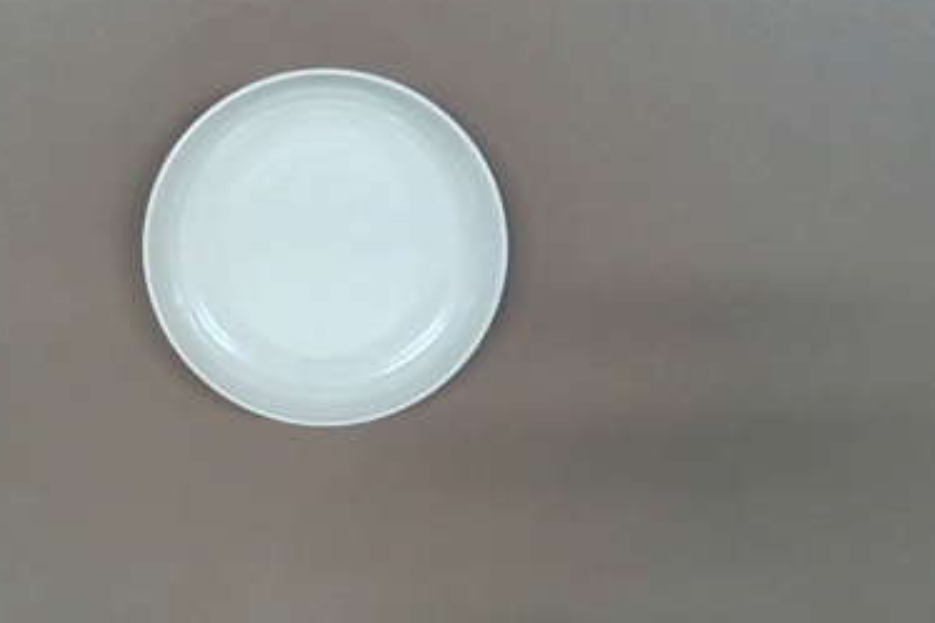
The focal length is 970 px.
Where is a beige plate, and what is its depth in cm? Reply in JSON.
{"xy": [323, 248], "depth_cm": 54.6}
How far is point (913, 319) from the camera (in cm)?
56.4
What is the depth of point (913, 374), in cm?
57.2
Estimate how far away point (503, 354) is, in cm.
56.6
